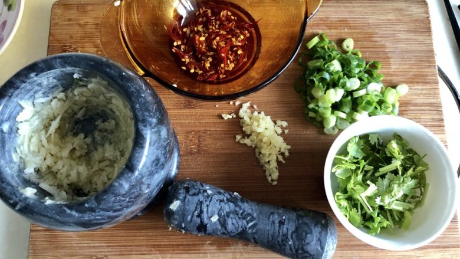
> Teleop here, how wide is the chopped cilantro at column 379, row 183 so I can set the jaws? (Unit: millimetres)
80 mm.
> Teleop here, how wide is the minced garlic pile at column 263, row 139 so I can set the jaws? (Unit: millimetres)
39 mm.
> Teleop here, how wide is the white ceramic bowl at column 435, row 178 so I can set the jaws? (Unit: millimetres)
114 mm.
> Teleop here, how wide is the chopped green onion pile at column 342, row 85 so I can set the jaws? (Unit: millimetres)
74 mm.
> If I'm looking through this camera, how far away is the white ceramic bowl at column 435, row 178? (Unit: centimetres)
53.8 cm.
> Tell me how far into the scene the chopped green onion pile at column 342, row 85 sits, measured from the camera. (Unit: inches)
22.5 in.
